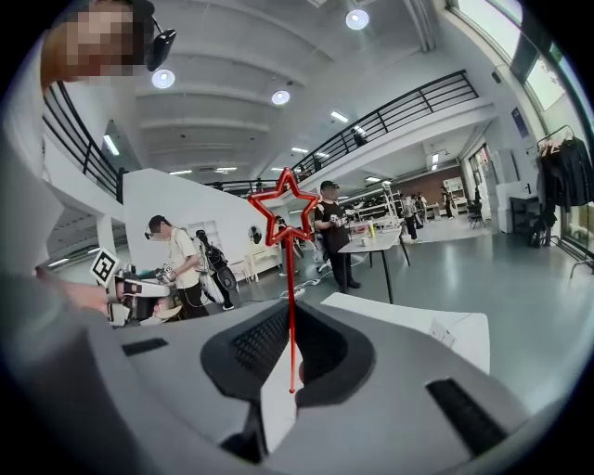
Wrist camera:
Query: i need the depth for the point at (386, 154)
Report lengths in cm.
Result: 285.9 centimeters
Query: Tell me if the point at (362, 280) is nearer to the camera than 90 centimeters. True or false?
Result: False
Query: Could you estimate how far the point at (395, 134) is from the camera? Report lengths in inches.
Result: 96.0 inches
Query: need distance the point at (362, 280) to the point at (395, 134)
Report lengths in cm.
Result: 338.0 centimeters
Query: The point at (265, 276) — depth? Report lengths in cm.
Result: 391.5 centimeters
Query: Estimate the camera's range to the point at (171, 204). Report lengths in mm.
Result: 2683 millimeters
